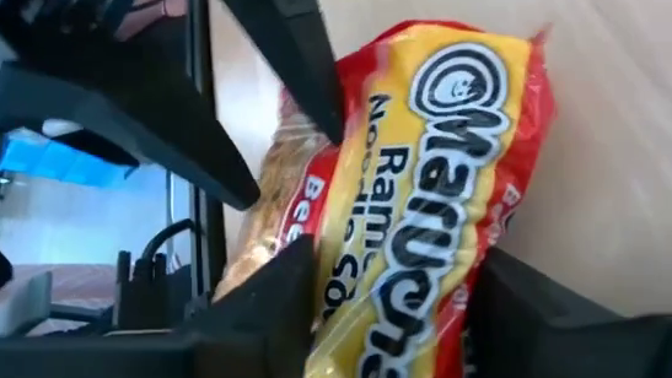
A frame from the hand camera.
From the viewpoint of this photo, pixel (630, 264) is 3.5 inches away.
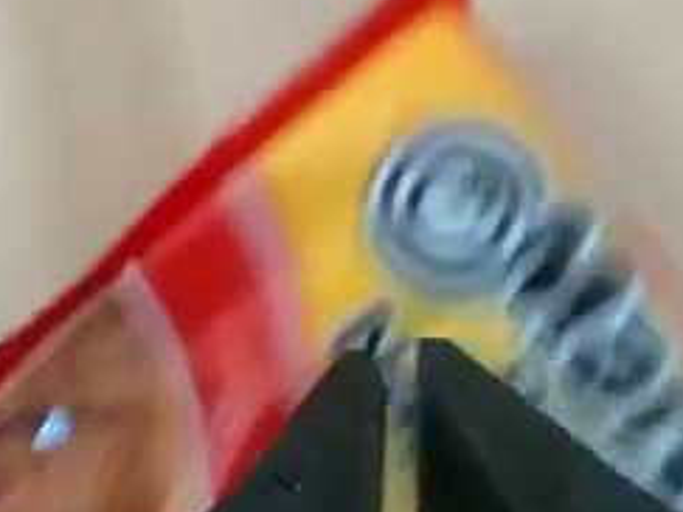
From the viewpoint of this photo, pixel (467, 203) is 4.3 inches away.
